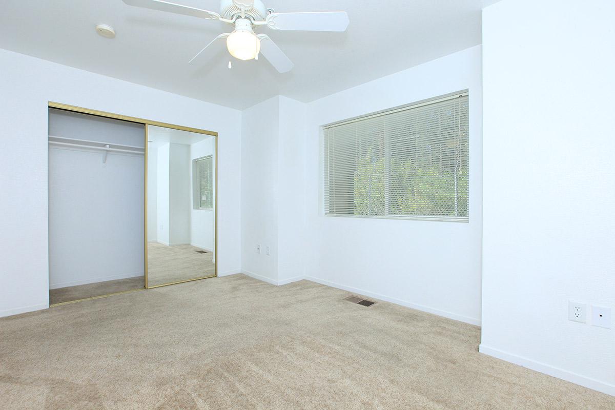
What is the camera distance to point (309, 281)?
4117 mm

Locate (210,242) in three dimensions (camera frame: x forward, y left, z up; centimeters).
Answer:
(424, 142, -55)

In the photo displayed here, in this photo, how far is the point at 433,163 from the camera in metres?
2.92

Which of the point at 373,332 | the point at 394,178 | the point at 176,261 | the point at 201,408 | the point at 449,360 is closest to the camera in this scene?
the point at 201,408

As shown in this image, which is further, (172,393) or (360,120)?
(360,120)

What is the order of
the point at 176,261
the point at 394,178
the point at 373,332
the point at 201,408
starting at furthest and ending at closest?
the point at 176,261
the point at 394,178
the point at 373,332
the point at 201,408

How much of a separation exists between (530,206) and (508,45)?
114 cm

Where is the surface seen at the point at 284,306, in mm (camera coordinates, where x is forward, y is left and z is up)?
(3104, 250, -1092)

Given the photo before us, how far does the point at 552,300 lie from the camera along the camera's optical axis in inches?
73.5

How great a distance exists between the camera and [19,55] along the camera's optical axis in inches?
111

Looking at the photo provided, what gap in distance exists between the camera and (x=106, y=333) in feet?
7.96

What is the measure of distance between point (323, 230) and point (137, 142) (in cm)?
289

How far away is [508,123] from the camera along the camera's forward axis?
6.69 feet

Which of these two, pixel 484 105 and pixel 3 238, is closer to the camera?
pixel 484 105

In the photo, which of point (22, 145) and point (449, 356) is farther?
point (22, 145)

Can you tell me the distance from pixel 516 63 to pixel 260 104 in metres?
3.12

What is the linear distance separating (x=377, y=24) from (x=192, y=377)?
2874 millimetres

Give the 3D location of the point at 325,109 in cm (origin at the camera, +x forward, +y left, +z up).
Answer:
(397, -25, 131)

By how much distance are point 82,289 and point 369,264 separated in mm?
3608

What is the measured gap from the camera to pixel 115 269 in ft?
13.5

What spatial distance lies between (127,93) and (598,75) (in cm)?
433

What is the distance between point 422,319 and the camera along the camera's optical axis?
108 inches

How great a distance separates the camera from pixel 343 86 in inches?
141
